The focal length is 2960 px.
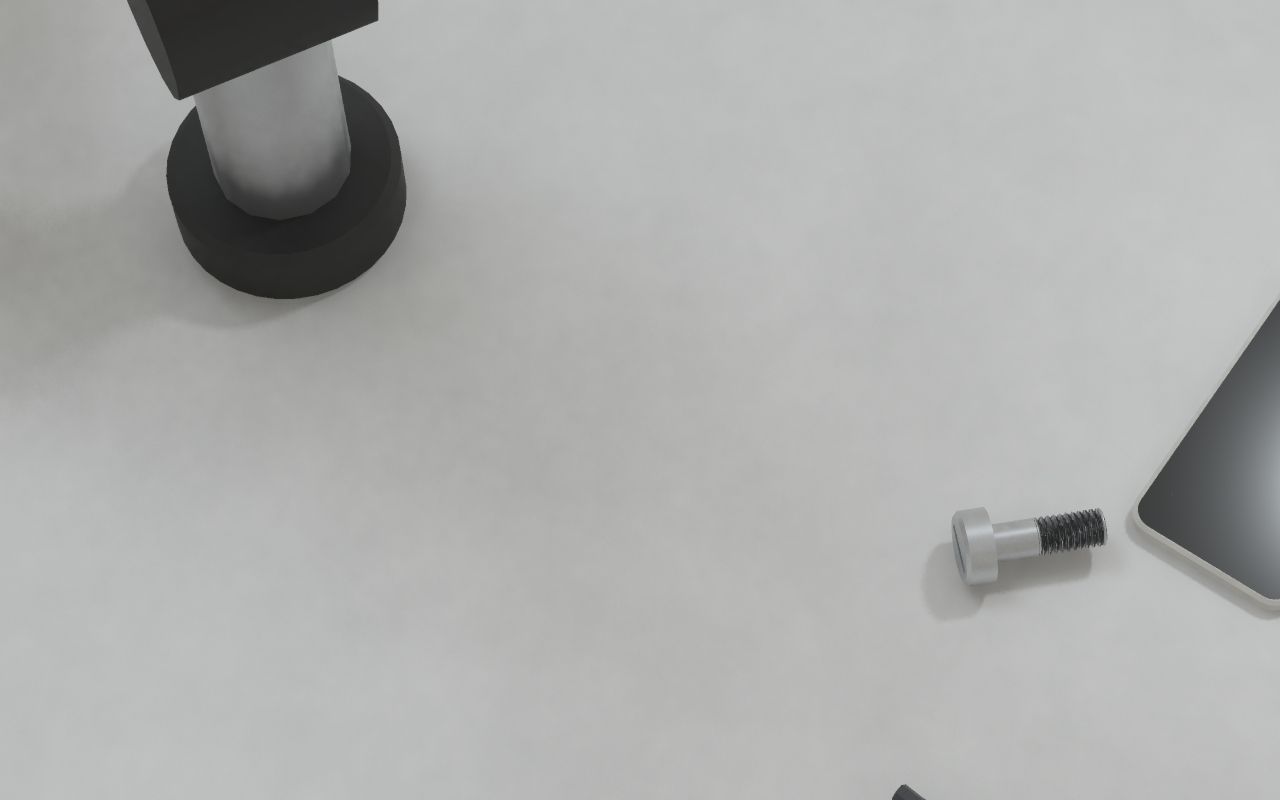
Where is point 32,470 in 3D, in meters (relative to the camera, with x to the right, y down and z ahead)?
(-0.251, 0.029, 1.222)

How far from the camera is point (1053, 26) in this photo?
131.6 centimetres

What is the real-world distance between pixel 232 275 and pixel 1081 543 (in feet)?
1.213

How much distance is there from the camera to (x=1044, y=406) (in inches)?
48.43

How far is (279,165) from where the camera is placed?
1.198 m

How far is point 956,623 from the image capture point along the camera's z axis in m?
1.186

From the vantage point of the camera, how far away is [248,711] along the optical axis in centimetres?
117.3

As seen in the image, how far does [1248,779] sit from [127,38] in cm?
58.2

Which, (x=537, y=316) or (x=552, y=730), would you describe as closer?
(x=552, y=730)

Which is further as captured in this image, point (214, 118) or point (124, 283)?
point (124, 283)

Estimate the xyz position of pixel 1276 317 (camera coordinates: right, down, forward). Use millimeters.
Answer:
(266, -35, 1239)

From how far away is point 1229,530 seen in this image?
3.919 feet

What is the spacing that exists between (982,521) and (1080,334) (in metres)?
0.115

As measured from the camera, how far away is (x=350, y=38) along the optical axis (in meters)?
1.317

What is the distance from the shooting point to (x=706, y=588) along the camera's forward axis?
3.919 ft

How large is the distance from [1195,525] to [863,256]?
0.184 metres
